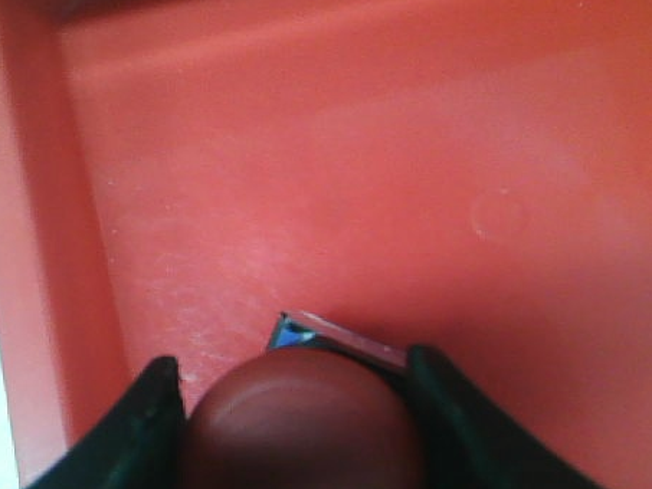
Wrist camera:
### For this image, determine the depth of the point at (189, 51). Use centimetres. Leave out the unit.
22.4

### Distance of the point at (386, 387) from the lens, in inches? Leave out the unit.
4.1

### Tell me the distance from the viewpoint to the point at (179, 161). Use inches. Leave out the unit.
8.4

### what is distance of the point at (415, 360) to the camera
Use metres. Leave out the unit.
0.110

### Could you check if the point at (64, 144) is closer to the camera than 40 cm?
Yes.

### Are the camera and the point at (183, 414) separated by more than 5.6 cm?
Yes.

